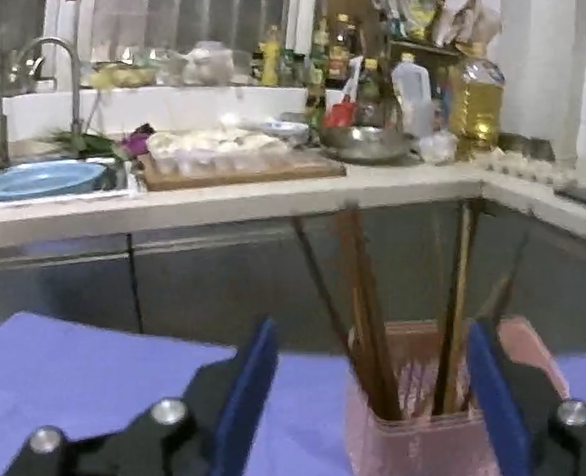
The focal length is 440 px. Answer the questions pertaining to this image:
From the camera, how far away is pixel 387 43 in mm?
1156

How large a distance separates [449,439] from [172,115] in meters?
1.067

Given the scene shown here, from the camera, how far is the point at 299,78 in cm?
126.9

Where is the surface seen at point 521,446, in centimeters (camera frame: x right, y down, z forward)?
(4.4, 4.3, 7.2)

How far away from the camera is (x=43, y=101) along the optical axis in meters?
0.972

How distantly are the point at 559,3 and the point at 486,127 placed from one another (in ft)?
1.660

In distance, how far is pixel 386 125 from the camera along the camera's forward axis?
1.205m

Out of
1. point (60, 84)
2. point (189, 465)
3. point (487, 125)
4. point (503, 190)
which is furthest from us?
point (487, 125)

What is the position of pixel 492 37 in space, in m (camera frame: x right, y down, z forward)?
(0.591, -0.620, 1.145)

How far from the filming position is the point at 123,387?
1.384 ft

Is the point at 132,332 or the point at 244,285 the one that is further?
the point at 244,285

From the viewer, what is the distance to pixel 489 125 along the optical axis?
1125mm

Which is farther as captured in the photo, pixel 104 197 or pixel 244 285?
pixel 244 285

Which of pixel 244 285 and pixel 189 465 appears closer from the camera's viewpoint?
pixel 189 465

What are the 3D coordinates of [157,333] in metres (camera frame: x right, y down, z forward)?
(-0.239, 0.164, 0.732)

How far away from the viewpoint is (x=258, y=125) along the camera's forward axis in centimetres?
102.0

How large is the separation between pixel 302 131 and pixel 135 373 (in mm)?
678

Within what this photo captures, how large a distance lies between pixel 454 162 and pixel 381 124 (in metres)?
0.243

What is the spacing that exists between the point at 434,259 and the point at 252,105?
65.6cm

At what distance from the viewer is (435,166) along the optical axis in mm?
1036

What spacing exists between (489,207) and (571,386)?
58.2 cm

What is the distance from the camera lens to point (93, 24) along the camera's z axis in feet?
3.682

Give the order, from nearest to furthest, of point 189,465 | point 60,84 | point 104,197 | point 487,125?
1. point 189,465
2. point 104,197
3. point 60,84
4. point 487,125
